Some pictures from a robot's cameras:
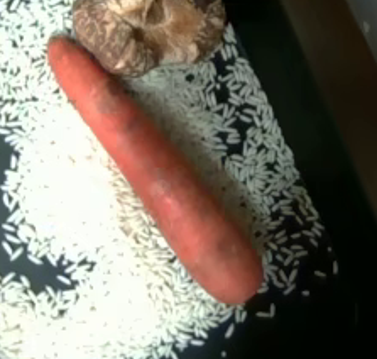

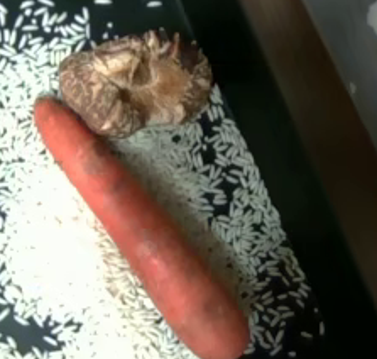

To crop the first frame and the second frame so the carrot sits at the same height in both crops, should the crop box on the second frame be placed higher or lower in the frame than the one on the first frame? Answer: Lower.
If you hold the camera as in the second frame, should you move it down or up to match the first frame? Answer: Down.
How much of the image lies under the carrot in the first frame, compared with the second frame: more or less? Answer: More.
